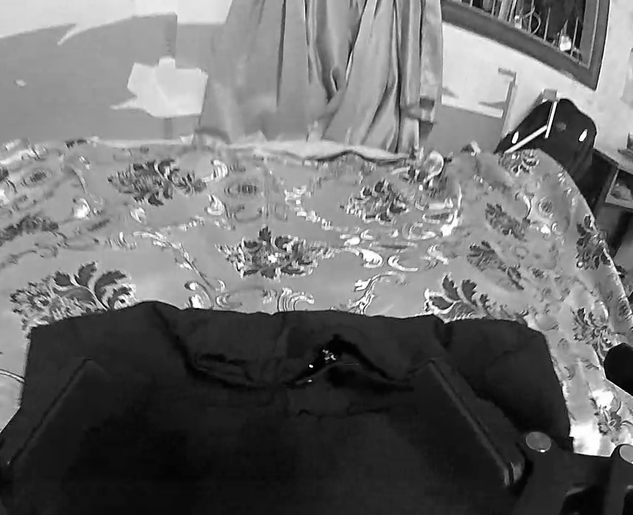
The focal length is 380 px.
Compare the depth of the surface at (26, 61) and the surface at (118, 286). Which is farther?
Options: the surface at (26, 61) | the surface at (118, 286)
the surface at (26, 61)
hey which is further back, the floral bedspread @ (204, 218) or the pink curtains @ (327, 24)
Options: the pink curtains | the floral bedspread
the pink curtains
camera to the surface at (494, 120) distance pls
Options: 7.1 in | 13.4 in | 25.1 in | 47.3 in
47.3 in
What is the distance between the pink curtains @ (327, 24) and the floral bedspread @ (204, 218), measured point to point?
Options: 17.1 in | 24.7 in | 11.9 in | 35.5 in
24.7 in
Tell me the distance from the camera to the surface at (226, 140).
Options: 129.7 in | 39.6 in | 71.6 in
39.6 in
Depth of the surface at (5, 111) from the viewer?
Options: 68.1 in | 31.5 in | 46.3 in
31.5 in
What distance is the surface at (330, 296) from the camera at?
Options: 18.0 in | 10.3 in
18.0 in
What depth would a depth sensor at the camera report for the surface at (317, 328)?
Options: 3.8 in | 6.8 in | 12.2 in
12.2 in
